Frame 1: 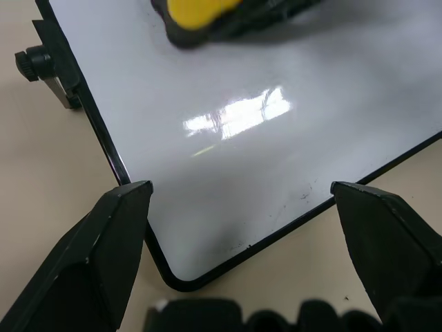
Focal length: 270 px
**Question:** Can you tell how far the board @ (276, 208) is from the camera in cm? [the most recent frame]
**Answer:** 14.0 cm

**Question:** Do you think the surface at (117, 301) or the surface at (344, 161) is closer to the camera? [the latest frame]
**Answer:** the surface at (117, 301)

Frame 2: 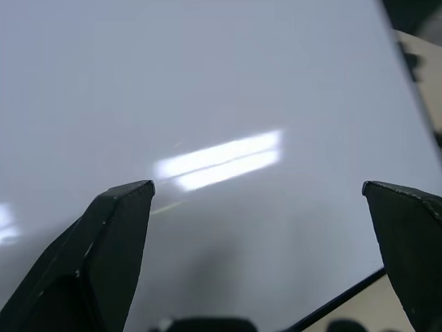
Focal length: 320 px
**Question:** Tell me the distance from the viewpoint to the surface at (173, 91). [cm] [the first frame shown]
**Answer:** 13.2 cm

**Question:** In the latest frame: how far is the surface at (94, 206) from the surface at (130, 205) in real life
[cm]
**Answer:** 1.0 cm

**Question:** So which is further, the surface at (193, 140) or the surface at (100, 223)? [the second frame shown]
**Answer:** the surface at (193, 140)

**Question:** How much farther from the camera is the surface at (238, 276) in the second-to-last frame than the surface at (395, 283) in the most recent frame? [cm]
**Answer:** 4.8 cm

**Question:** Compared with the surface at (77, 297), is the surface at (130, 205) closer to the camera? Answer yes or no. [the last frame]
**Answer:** no

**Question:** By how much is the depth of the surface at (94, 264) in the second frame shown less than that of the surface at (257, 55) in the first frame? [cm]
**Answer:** 8.7 cm

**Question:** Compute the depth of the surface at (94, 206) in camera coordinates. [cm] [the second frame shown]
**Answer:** 7.4 cm

